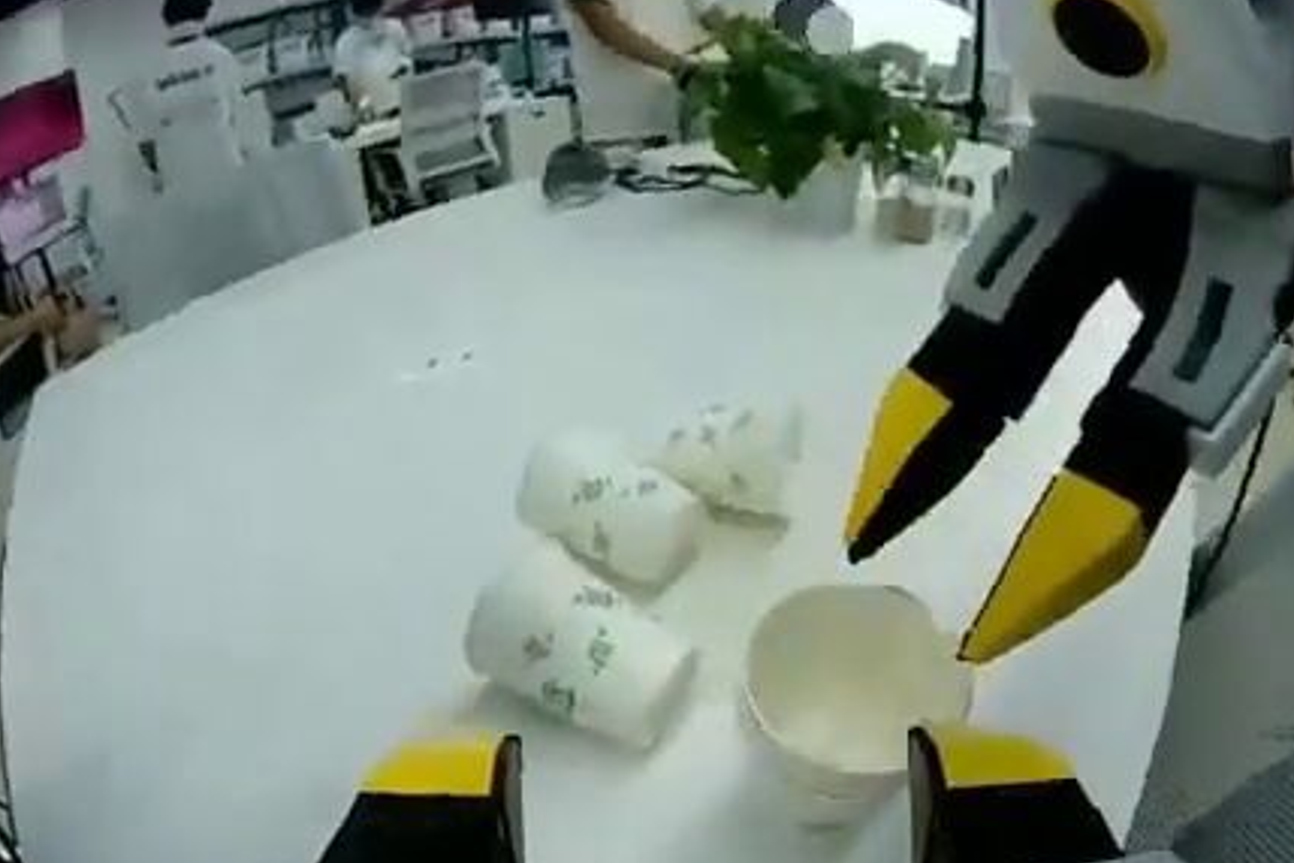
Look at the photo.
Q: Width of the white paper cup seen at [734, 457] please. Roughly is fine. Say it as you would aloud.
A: seventy-nine millimetres
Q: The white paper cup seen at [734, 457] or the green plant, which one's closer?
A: the white paper cup
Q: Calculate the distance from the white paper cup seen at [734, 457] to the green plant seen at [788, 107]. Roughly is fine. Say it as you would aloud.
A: five hundred forty-nine millimetres
